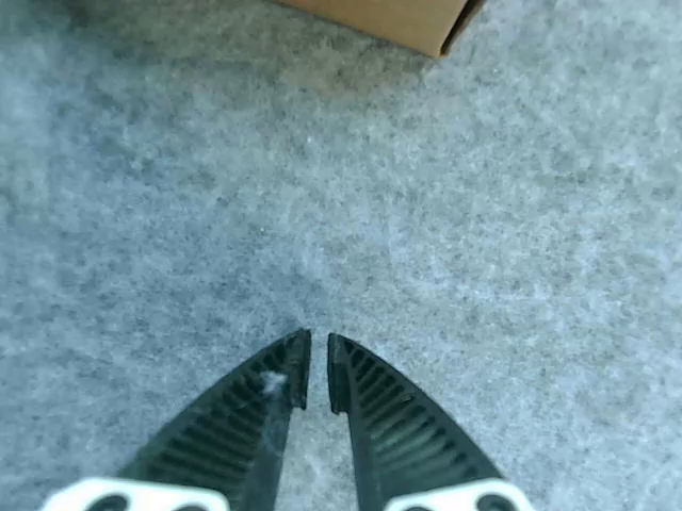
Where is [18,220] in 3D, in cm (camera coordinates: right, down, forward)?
(-8.9, -0.9, 12.7)

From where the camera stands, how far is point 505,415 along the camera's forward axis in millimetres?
137

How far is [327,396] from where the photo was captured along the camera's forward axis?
0.129 meters

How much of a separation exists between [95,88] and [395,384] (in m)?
0.113

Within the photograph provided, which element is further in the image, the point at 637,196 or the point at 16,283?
the point at 637,196

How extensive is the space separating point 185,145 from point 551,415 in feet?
0.423

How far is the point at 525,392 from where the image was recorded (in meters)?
0.138

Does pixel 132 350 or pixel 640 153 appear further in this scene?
pixel 640 153

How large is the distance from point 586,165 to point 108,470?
15.9 centimetres

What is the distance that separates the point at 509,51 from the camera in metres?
0.147

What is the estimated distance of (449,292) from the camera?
5.45 inches

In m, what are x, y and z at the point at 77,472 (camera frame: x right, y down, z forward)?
(-0.070, 0.055, 0.122)

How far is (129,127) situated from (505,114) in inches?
4.27

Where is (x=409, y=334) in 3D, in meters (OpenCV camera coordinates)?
(0.016, 0.022, 0.136)

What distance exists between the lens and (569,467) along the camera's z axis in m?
0.138

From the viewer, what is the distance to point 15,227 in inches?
5.01

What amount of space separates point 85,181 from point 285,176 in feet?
0.175

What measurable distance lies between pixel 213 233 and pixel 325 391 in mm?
53

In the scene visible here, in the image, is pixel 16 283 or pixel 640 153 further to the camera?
pixel 640 153

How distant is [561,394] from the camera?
0.458 feet

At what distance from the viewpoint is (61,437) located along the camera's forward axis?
12.2cm
